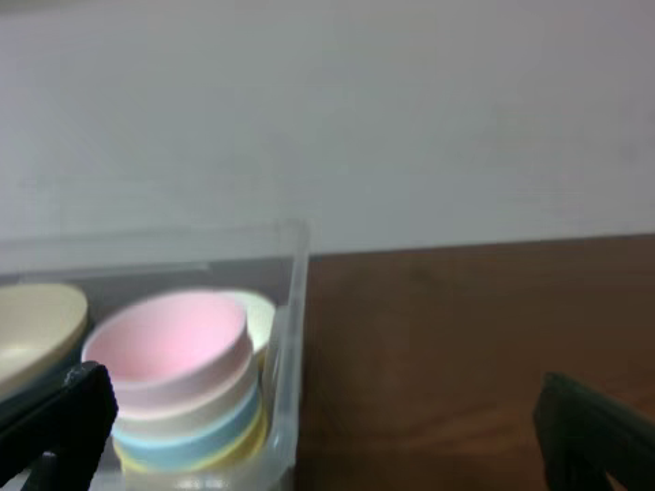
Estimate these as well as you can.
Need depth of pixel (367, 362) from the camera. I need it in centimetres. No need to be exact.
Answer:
42 cm
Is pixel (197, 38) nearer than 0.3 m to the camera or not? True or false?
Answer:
false
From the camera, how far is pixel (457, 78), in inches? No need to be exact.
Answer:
22 in
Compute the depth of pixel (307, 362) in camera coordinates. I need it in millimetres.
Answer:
423 mm
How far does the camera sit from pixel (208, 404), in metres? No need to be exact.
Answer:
0.19 m
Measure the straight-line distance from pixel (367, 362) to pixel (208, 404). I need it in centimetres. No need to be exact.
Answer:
25 cm
